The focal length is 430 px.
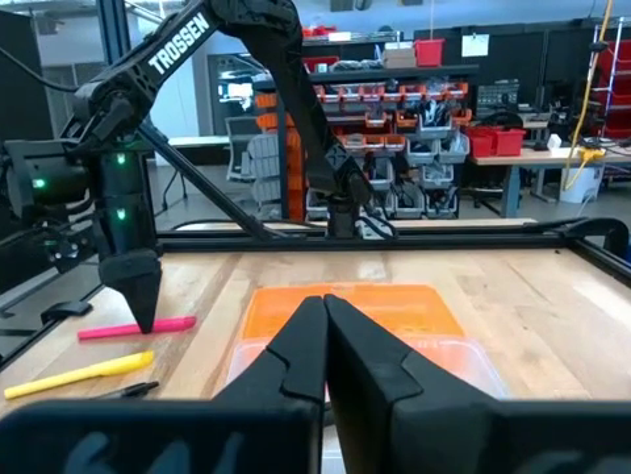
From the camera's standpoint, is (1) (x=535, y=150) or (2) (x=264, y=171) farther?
(2) (x=264, y=171)

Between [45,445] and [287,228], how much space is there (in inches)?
30.74

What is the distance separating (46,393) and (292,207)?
2.285m

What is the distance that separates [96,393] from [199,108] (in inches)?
194.12

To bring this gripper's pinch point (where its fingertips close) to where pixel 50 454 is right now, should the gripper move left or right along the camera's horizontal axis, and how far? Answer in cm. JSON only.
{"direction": "left", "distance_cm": 2.4}

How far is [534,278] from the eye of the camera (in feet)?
1.987

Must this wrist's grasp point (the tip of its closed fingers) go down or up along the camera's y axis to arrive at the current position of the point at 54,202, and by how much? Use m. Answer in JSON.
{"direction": "up", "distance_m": 0.054}

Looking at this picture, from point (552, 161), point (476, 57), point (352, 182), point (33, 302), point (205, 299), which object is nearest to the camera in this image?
point (205, 299)

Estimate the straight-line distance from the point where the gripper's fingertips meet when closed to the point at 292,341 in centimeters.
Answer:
3.3

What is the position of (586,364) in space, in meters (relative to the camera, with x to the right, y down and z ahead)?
(0.253, 0.119, 0.418)

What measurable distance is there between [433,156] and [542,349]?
6.046ft

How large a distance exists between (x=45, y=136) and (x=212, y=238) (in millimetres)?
2761

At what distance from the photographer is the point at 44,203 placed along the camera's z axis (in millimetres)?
396

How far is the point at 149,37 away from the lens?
1.504 feet

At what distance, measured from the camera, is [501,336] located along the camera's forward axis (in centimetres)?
46.4

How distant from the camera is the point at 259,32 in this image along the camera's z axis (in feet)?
1.793

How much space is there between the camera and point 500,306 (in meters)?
0.532

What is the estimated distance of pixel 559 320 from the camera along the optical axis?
19.53 inches

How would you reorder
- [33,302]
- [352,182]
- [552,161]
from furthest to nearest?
1. [33,302]
2. [552,161]
3. [352,182]

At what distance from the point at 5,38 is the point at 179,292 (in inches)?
113.89

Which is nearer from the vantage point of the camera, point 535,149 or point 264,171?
point 535,149

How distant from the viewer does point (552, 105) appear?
11.393 feet

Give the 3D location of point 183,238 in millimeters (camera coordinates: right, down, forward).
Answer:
(-246, 4, 773)

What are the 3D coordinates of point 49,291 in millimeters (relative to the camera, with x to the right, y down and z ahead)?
(-1724, 353, 2614)

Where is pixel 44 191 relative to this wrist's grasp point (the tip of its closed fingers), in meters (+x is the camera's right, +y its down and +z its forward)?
(-0.264, -0.063, 0.280)

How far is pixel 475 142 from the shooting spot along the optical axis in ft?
7.353
